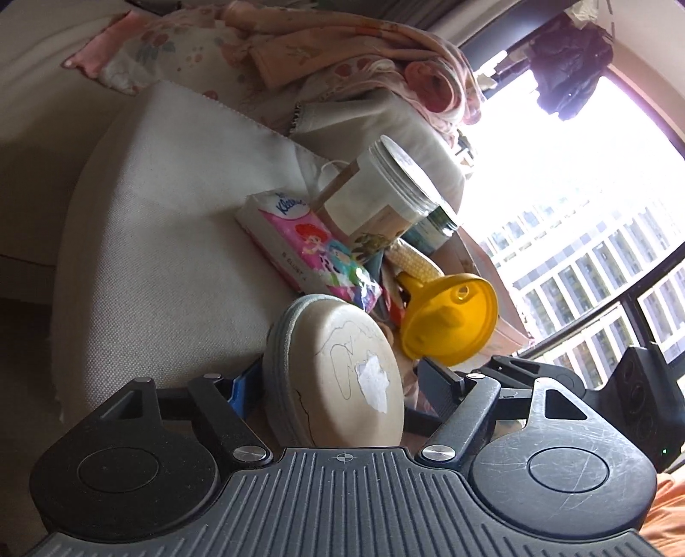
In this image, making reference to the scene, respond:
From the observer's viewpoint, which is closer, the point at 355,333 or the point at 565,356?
the point at 355,333

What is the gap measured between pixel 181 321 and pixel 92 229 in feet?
0.235

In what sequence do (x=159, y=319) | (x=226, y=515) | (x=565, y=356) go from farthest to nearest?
(x=565, y=356) > (x=159, y=319) > (x=226, y=515)

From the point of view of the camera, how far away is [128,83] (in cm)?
26.9

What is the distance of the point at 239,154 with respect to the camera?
0.851ft

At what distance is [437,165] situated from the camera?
1.444ft

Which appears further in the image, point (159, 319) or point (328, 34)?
point (328, 34)

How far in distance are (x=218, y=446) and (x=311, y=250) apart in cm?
15.5

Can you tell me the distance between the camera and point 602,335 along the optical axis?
5.255ft

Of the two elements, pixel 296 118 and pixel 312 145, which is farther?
pixel 312 145

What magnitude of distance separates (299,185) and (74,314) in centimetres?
24.3

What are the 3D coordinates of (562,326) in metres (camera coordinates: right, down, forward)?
(1.560, 0.306, 1.872)

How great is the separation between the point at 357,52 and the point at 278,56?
0.334 ft

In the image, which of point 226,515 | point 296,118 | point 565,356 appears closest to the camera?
point 226,515

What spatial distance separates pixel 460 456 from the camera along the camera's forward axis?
0.061m

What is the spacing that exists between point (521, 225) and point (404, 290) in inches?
92.08

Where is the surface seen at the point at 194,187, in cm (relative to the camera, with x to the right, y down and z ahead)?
(-10.2, -6.6, 19.6)

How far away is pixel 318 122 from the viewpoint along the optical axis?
33.0cm

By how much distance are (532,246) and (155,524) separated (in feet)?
8.406

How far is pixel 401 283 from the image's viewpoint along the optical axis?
0.989 feet

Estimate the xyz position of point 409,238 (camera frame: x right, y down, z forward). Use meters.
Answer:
(0.081, -0.054, 0.381)

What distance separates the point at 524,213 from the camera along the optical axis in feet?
7.103

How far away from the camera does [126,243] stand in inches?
5.40
